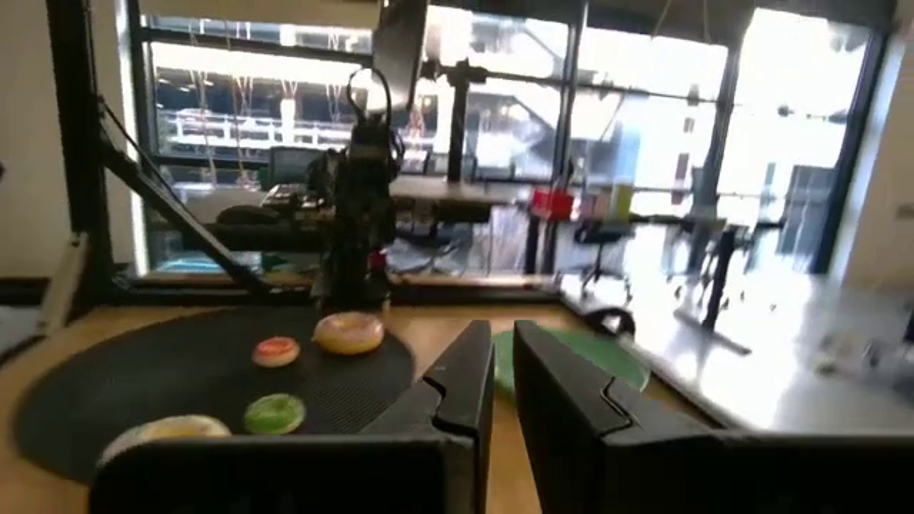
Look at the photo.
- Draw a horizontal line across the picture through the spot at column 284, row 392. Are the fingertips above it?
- Yes.
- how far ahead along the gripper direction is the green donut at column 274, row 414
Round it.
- About 24 centimetres.
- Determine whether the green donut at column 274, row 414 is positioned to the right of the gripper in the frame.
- no
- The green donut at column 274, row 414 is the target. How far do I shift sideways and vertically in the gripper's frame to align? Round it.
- 18 centimetres to the left; 22 centimetres down.
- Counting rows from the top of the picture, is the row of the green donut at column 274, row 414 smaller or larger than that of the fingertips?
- Larger.
